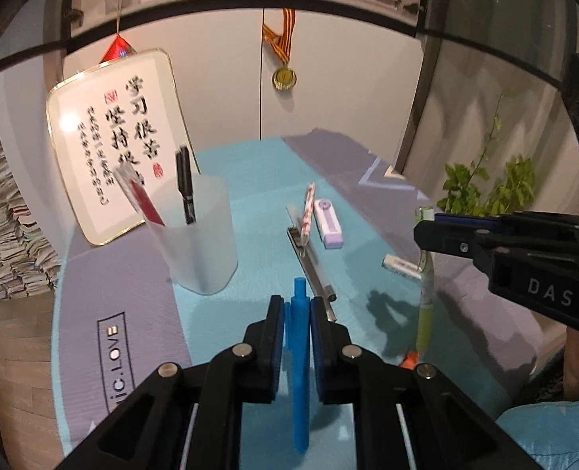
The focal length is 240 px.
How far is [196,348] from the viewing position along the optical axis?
18.7 centimetres

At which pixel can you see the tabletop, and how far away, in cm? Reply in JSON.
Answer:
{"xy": [259, 237], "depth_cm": 28.6}

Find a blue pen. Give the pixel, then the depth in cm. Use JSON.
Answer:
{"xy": [300, 364], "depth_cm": 10.5}

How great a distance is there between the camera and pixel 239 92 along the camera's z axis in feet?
1.747

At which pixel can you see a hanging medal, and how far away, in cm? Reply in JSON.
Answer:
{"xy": [284, 77], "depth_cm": 52.4}

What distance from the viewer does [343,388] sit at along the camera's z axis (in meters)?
0.064

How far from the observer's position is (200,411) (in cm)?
5.0

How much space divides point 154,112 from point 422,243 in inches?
13.49

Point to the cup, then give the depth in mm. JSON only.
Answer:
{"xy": [198, 233], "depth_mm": 171}

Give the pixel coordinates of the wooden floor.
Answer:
(17, 360)

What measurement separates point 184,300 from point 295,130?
587mm

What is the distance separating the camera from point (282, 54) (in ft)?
1.557

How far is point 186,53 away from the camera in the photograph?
1.347 feet

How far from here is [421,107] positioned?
0.716 metres

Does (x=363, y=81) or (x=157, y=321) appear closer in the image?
(x=157, y=321)

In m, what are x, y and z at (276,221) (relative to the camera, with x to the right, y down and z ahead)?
(-0.017, -0.017, 0.307)

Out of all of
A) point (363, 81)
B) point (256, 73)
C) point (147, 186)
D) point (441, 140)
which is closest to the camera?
point (147, 186)

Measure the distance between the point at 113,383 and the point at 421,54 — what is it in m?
1.034

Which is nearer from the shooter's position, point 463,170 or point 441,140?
point 463,170

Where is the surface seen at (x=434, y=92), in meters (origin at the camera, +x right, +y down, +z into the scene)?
(0.517, -0.525, 0.654)

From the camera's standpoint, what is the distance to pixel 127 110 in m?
0.239

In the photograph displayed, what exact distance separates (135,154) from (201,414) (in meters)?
0.321
